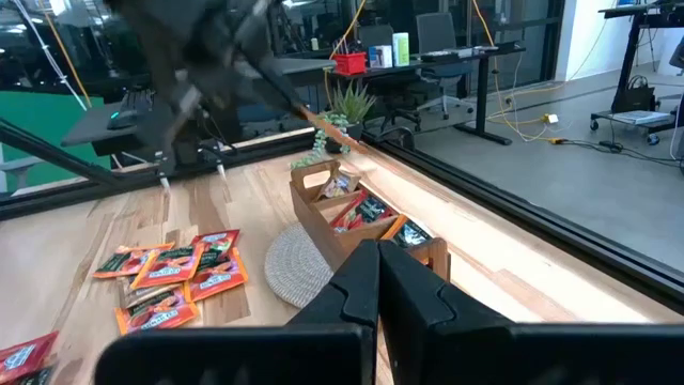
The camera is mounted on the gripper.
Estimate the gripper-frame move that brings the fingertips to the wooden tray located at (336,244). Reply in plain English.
The TCP reaches the wooden tray located at (336,244) after a tool-frame translation of 0.9 inches to the left, 4.3 inches down and 8.0 inches forward.
